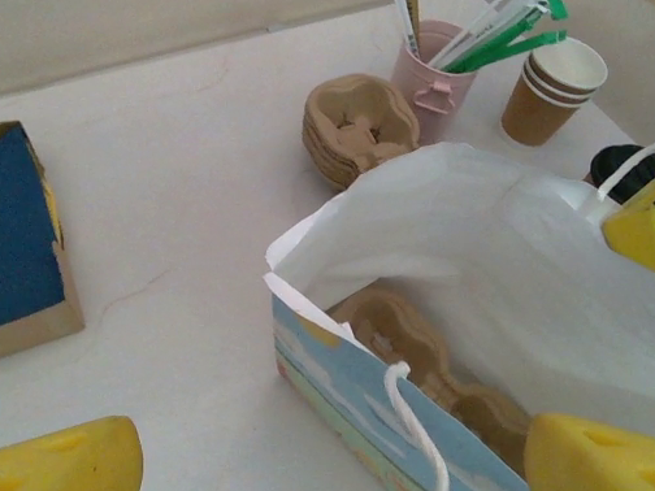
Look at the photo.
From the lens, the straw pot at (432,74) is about five hundred thirty-nine millimetres away.
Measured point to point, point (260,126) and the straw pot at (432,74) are two hundred four millimetres apart.
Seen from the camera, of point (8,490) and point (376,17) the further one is point (376,17).
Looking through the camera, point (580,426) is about eighty-three millimetres away.
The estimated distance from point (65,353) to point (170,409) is one hundred four millimetres.
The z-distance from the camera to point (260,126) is six hundred five millimetres.
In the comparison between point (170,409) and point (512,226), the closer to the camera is point (512,226).
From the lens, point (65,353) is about four hundred thirty-three millimetres away.
